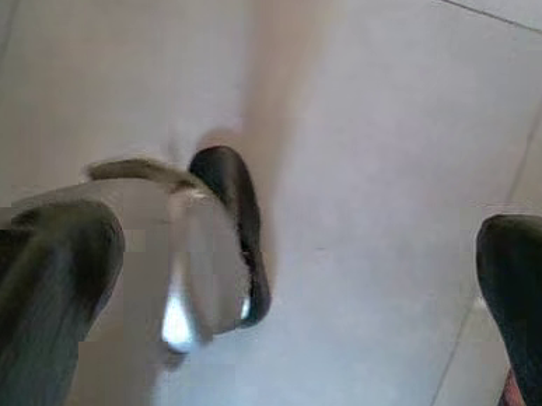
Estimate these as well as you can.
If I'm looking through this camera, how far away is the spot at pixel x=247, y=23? It's roughly 59 cm from the lens.
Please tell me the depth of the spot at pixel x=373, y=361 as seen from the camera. Looks like 64 cm.
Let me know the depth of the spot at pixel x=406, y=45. Close to 59 cm.
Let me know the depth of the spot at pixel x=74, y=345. About 9 cm.
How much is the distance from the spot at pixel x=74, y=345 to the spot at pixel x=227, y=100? About 52 cm.
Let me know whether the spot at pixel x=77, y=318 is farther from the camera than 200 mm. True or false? False
